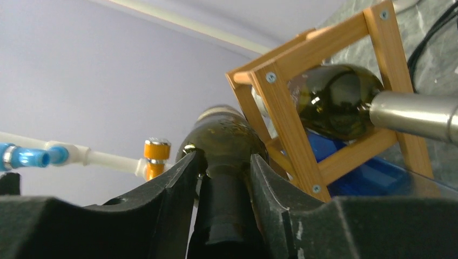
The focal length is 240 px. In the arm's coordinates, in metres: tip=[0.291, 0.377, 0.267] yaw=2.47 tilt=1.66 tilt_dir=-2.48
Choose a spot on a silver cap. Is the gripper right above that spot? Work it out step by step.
Silver cap: pixel (413, 113)
Spot straight below the gripper: (224, 157)
Gap right in the image ≈ 0.064 m
Gap up in the image ≈ 0.015 m
Image right, in the arm's axes = (cos(yaw), sin(yaw)) = (cos(2.47), sin(2.47)) = (-0.783, 0.622)
Image up, in the arm's axes = (-sin(yaw), cos(yaw)) = (-0.622, -0.783)
Move = gap right × image right + gap up × image up = 0.064 × (-0.783, 0.622) + 0.015 × (-0.622, -0.783) = (-0.059, 0.028) m
Target = tip + move = (0.291, 0.377) + (-0.059, 0.028) = (0.232, 0.405) m
Length of the move = √((-0.059)² + 0.028²) = 0.065 m
Lined up (within 0.02 m)? 0.065 ≥ 0.02, so no
